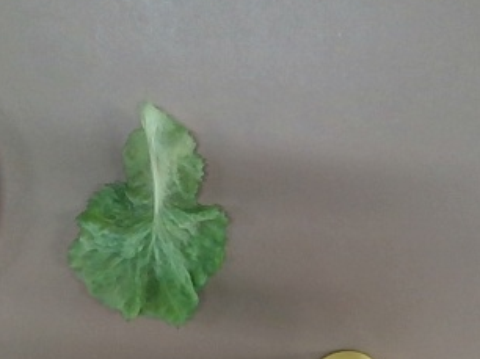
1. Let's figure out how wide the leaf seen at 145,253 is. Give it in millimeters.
About 108 millimeters.
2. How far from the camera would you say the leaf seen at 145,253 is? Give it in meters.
Somewhere near 0.473 meters.
